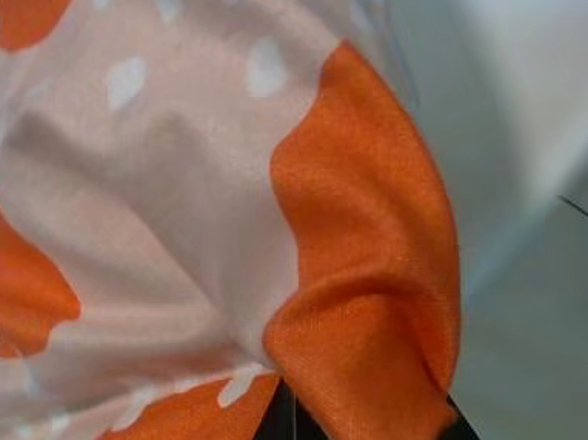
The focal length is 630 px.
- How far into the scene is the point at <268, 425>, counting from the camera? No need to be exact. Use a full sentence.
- The scene depth at the point at <268, 425> is 0.08 meters.
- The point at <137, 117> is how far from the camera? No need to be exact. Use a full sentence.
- The point at <137, 117> sits 0.12 meters from the camera.
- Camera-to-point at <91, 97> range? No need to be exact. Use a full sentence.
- The scene depth at the point at <91, 97> is 0.12 meters.
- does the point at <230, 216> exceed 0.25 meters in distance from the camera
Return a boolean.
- false
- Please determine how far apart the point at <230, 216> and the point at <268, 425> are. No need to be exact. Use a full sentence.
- The point at <230, 216> and the point at <268, 425> are 0.04 meters apart.
